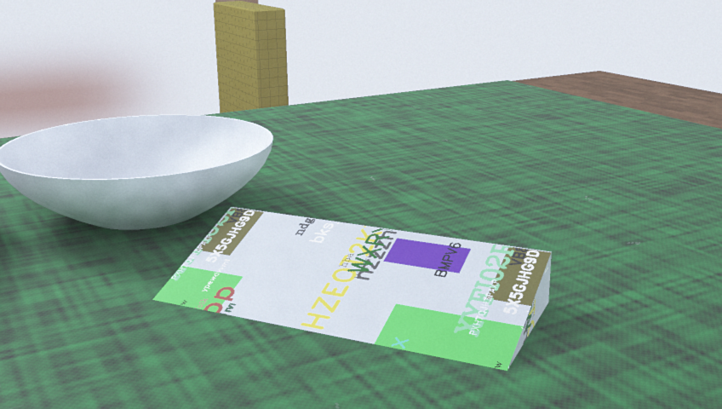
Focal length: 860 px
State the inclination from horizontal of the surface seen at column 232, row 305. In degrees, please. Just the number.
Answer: 20
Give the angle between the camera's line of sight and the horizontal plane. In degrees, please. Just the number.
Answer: 18
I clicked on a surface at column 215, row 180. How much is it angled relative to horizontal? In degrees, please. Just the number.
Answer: 64
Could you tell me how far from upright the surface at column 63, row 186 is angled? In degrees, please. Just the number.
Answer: 13
